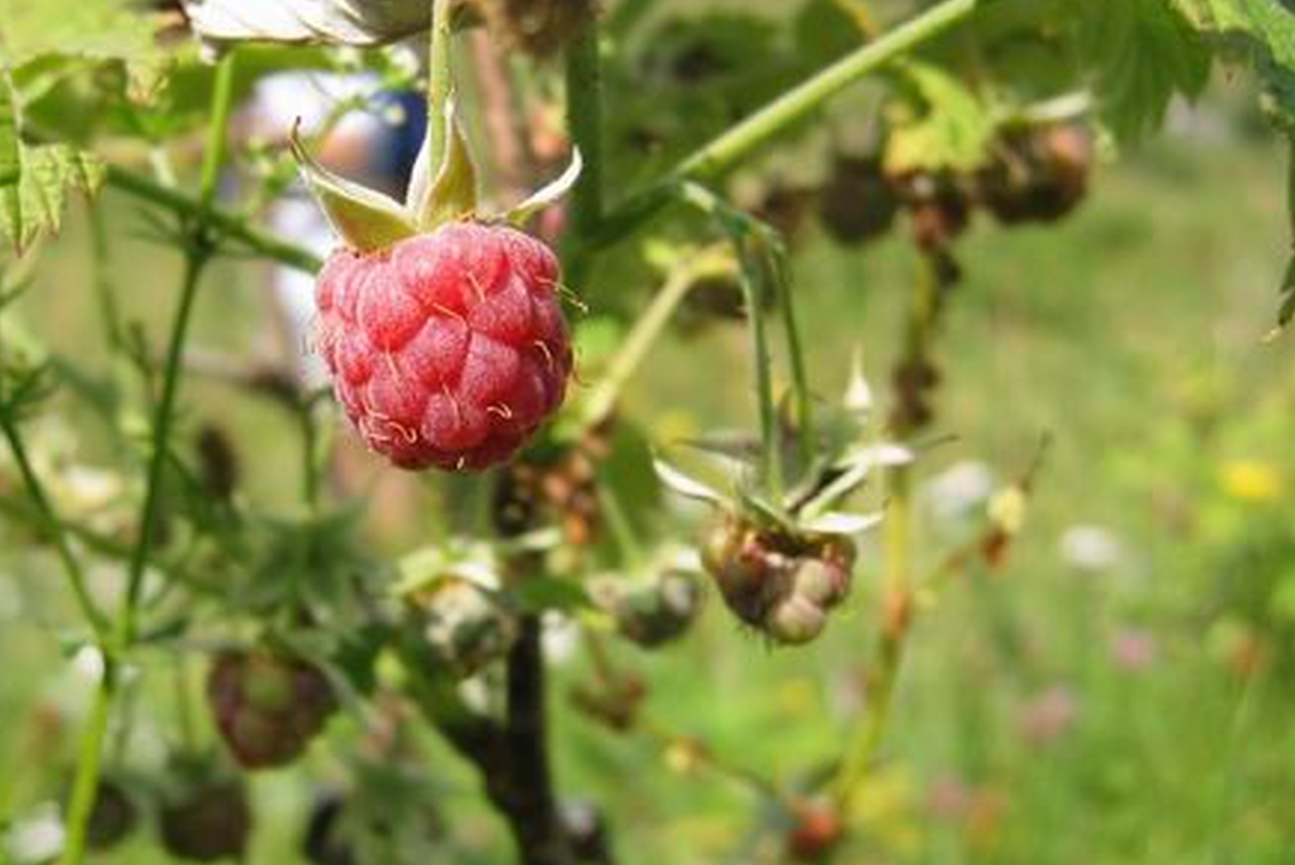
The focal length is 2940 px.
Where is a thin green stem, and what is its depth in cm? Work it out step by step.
Pixel: (179, 352)
Opposite edges: (126, 643), (233, 54)
Span in the image = sqrt((233 - 126)^2 + (643 - 54)^2) = 599 px
Real span: about 4.2 cm
Depth = focal length * real span / span in the image = 2940 * 4.2 / 599 = 20.6 cm
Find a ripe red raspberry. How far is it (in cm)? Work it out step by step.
Pixel: (447, 343)
Opposite edges: (319, 328), (571, 358)
Span in the image = sqrt((571 - 319)^2 + (358 - 328)^2) = 254 px
Real span: about 1.5 cm
Depth = focal length * real span / span in the image = 2940 * 1.5 / 254 = 17.4 cm
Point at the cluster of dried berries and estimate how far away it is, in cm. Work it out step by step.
Pixel: (957, 194)
Opposite edges: (818, 215), (1094, 162)
Span in the image = sqrt((1094 - 818)^2 + (215 - 162)^2) = 281 px
Real span: about 2.3 cm
Depth = focal length * real span / span in the image = 2940 * 2.3 / 281 = 24.1 cm
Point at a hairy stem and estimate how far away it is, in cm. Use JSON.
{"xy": [824, 90], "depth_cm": 19.5}
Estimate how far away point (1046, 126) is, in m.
0.241
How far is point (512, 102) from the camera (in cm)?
23.6
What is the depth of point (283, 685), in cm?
21.3
